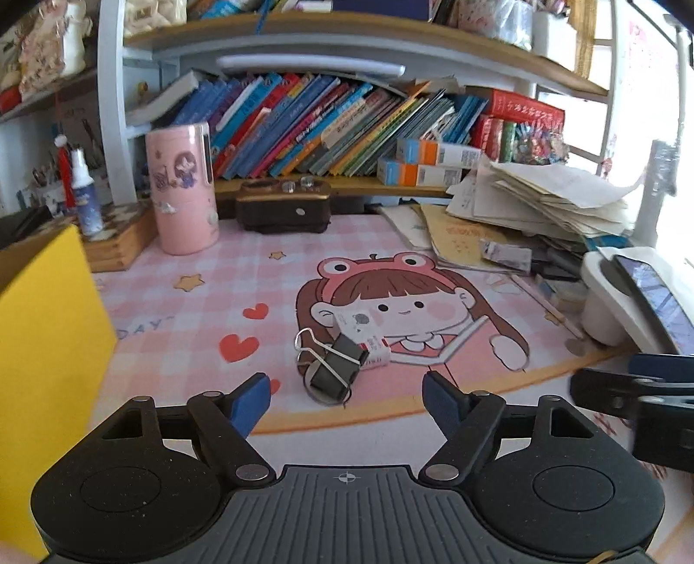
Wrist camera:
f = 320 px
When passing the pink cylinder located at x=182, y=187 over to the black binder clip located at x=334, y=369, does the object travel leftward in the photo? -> No.
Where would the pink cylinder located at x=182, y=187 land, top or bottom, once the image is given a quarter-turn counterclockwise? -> Bottom.
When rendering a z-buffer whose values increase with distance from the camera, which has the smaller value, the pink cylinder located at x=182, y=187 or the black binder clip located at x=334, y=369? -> The black binder clip.
